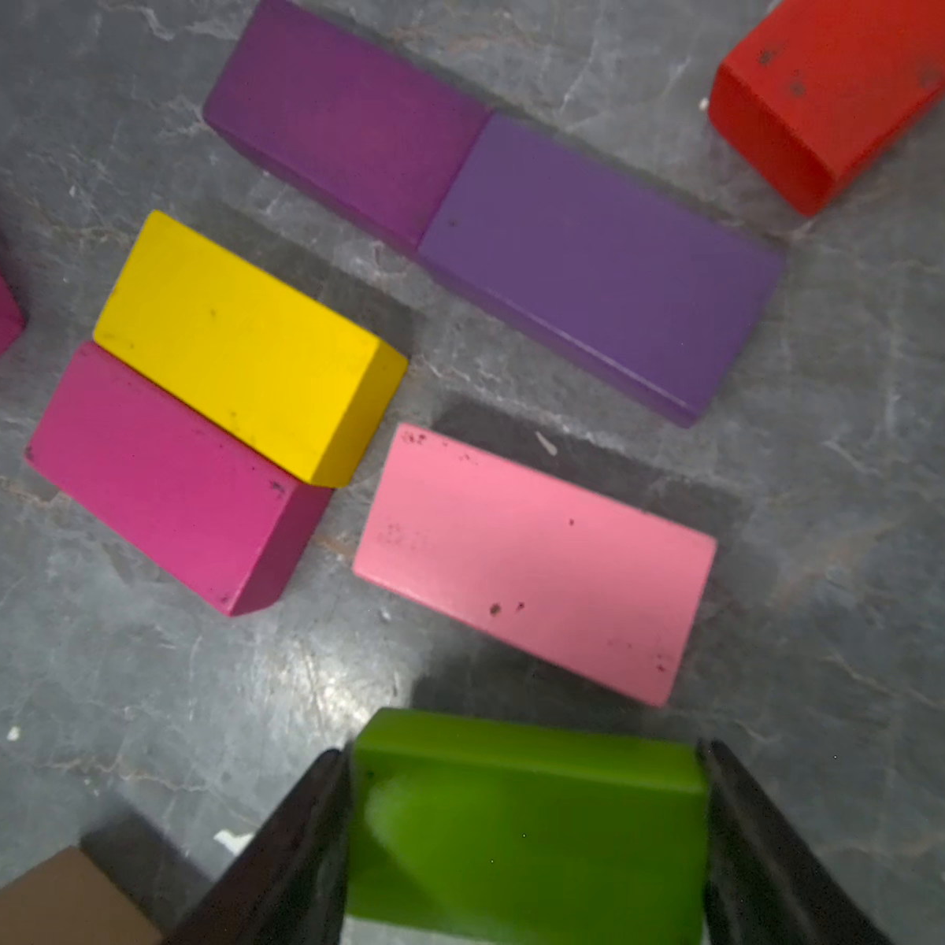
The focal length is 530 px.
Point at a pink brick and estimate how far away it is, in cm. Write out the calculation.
Pixel: (535, 565)
Edge pixels: (371, 504), (692, 625)
Size in the image = sqrt((692 - 371)^2 + (625 - 504)^2) = 343 px
True size: about 6.0 cm
Distance from the camera = focal length * true size / size in the image = 530 * 6.0 / 343 = 9.3 cm
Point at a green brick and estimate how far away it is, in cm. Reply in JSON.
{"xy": [528, 836], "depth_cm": 8.6}
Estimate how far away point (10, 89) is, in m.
0.14
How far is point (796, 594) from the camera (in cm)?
9.9
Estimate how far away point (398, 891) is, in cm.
8.8
